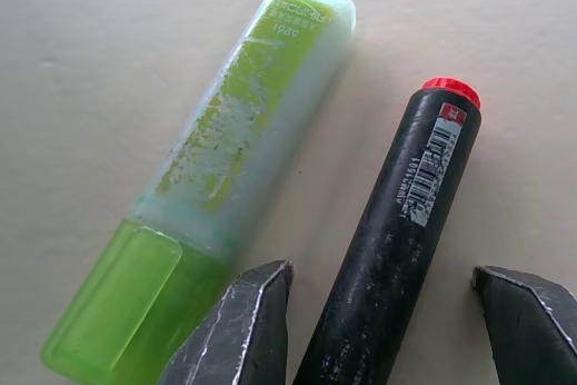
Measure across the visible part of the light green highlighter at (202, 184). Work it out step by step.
True size ≈ 2.3 cm
Opposite edges: (166, 162), (257, 219)
Size in pixels = √((257 - 166)² + (219 - 162)²) = 107 px
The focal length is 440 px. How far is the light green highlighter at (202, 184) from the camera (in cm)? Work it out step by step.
Depth = focal length · true size / size in pixels = 440 · 2.3 / 107 = 9.5 cm
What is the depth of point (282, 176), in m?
0.109
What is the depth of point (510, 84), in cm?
12.2
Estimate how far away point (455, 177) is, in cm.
9.8
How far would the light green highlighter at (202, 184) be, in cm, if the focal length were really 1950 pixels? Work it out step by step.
Depth = focal length · true size / size in pixels = 1950 · 2.3 / 107 = 41.9 cm
